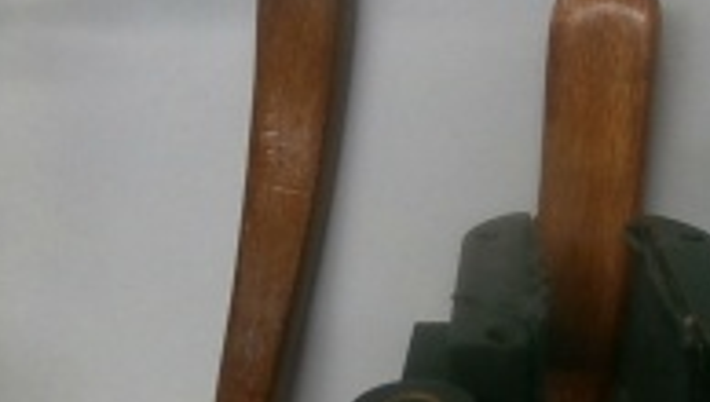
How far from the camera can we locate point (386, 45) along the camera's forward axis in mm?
131

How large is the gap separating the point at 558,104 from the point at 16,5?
115 millimetres

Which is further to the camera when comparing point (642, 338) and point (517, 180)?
point (517, 180)

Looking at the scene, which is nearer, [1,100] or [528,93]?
[528,93]

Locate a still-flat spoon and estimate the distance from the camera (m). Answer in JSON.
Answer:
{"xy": [598, 133], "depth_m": 0.109}

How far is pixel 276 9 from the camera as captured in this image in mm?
134

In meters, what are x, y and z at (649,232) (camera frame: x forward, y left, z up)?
(0.093, -0.036, -0.004)

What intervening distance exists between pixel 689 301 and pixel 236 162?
0.091m

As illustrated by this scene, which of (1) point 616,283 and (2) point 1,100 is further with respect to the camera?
(2) point 1,100

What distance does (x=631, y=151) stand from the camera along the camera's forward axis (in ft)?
0.351

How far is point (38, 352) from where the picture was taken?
162 millimetres

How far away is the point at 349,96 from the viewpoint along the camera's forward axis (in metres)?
0.134

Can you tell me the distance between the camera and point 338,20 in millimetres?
131

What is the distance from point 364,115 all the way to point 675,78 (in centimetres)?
5.0

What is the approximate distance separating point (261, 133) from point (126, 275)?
40 mm

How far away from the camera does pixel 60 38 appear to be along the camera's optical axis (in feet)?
0.548

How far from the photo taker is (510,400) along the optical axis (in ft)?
0.231

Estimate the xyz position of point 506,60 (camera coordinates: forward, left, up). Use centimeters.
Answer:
(12.1, -2.3, 2.2)
